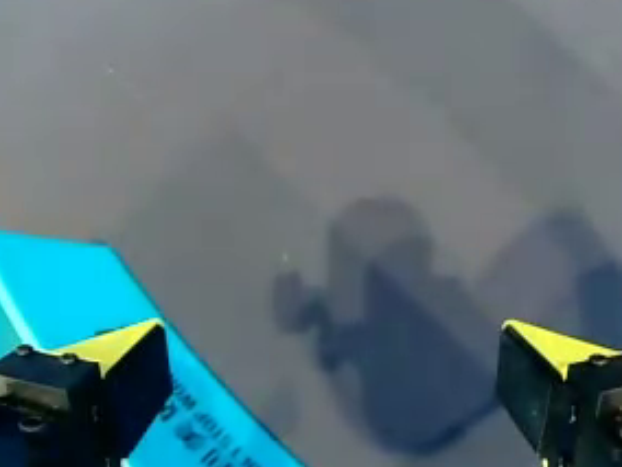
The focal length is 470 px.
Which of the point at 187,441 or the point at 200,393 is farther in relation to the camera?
the point at 200,393

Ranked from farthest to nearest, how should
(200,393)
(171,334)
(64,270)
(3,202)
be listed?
(3,202)
(171,334)
(200,393)
(64,270)

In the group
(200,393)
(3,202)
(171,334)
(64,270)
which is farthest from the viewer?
(3,202)

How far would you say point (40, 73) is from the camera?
1.263 feet

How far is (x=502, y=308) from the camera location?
29.8 cm

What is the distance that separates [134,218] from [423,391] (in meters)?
0.25

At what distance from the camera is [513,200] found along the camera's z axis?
0.30 meters

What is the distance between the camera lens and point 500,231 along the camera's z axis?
301mm

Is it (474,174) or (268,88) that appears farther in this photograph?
(268,88)

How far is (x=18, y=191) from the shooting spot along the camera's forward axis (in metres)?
0.38

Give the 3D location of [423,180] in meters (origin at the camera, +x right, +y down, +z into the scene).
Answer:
(0.078, -0.035, 0.313)

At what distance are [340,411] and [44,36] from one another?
44.2 cm

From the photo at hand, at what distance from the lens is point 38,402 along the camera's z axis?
70 millimetres

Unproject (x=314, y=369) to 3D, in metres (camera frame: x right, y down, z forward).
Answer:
(0.002, 0.097, 0.319)

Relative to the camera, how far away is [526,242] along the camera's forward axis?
0.976ft

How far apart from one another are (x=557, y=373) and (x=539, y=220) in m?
0.24

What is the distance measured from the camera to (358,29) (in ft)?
1.08

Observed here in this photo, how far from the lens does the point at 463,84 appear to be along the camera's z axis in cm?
31.2

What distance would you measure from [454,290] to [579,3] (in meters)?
0.25

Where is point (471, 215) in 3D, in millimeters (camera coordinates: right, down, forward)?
(110, -10, 306)

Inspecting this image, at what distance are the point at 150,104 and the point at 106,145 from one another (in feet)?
0.17

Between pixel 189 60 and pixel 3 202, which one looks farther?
pixel 3 202

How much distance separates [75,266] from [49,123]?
0.17 m
